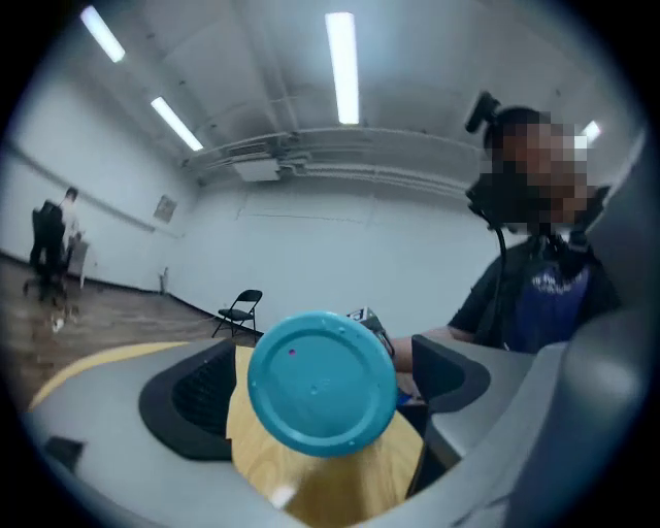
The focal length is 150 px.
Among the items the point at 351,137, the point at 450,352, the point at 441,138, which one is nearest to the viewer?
the point at 450,352

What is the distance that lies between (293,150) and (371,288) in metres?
3.56

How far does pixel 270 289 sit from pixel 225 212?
274.8cm

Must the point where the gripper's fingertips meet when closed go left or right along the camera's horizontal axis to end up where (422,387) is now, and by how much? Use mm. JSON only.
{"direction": "right", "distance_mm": 54}

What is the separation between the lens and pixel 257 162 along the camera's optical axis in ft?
10.10

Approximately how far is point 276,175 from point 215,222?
225.9cm

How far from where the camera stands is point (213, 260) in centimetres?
352.9

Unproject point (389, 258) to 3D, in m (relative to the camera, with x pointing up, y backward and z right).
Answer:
(0.096, -2.911, 1.165)

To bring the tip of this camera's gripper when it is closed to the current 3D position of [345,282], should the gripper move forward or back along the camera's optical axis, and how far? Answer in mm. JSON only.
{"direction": "forward", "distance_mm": 2826}

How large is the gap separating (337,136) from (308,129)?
3.337ft

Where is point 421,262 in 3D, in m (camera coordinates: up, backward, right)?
(0.015, -2.789, 1.797)

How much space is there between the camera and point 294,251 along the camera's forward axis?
3.23m

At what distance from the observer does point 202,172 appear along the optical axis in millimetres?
3833

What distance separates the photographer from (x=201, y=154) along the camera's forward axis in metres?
2.90

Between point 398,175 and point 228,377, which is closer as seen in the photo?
point 228,377

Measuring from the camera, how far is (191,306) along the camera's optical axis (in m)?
3.35

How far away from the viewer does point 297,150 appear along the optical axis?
3144 millimetres

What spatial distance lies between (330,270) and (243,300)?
1646 millimetres

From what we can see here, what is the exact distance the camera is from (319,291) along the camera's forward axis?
296.5cm

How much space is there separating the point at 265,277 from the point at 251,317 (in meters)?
1.05

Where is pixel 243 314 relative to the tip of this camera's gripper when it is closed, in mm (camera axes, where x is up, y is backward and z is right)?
(-758, -2127, -1370)

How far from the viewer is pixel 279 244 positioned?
10.895 feet

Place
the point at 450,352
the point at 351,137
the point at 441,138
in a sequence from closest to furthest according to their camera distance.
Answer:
the point at 450,352 < the point at 441,138 < the point at 351,137

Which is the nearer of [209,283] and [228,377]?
[228,377]

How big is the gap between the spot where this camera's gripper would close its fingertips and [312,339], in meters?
0.02

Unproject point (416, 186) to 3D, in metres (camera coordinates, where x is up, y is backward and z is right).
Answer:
(1.651, -2.877, 1.851)

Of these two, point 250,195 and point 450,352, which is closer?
point 450,352
